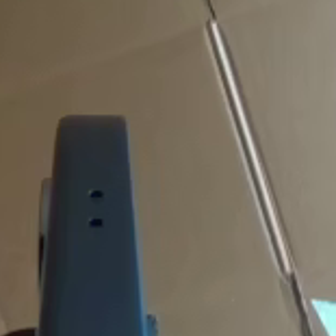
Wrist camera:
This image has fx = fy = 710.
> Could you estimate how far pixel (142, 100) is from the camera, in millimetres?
1014mm.
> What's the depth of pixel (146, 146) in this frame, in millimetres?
1022mm.
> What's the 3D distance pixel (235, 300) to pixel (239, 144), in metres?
0.23m.
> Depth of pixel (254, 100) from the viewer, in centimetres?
101cm.
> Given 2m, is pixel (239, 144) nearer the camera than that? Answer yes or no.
Yes.
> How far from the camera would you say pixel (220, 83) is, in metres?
1.01m.
